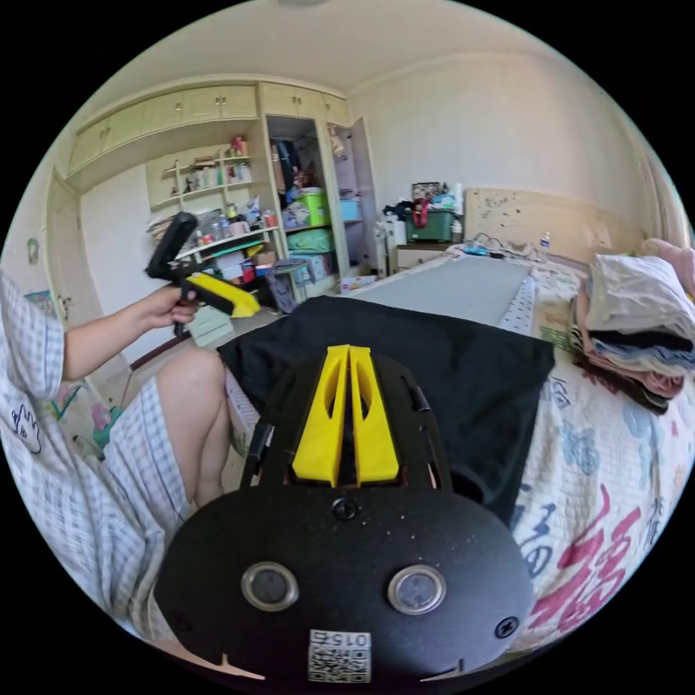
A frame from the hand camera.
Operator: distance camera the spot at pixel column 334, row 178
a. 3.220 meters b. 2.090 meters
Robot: b
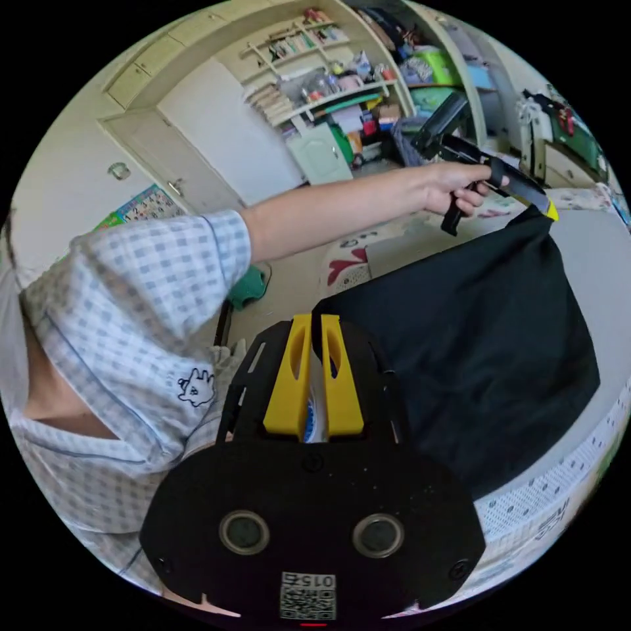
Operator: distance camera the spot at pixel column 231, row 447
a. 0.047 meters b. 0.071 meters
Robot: a
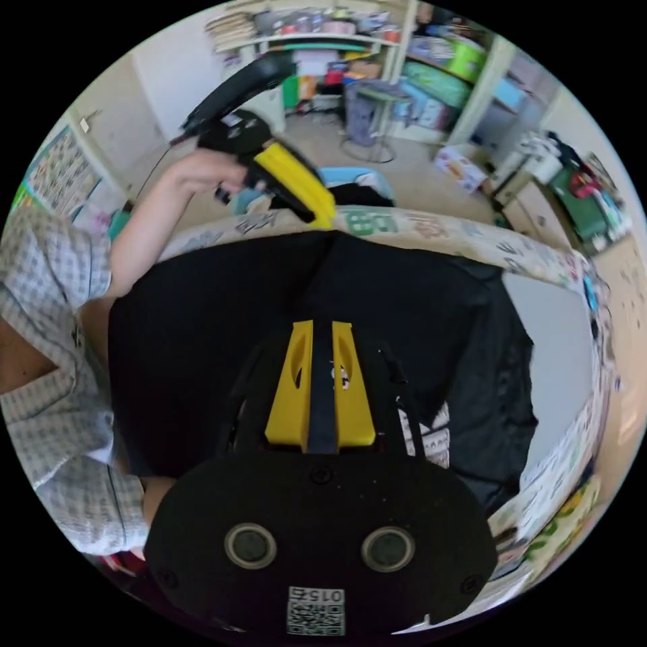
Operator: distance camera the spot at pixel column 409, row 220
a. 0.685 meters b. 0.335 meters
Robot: b
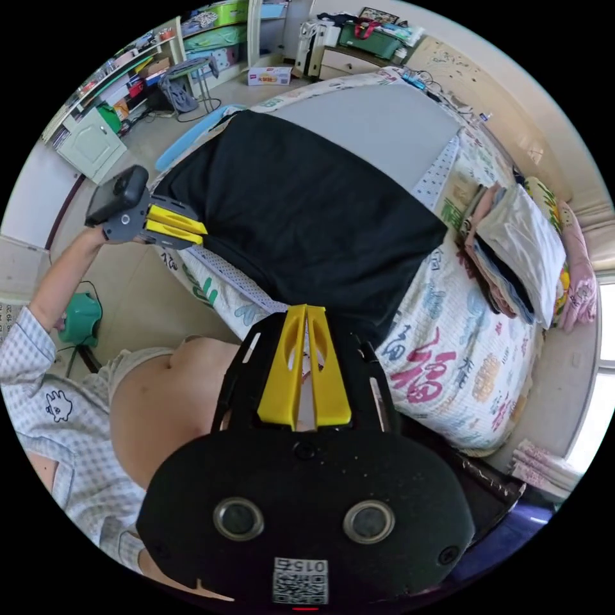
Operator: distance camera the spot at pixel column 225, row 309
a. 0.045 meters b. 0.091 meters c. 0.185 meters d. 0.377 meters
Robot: d
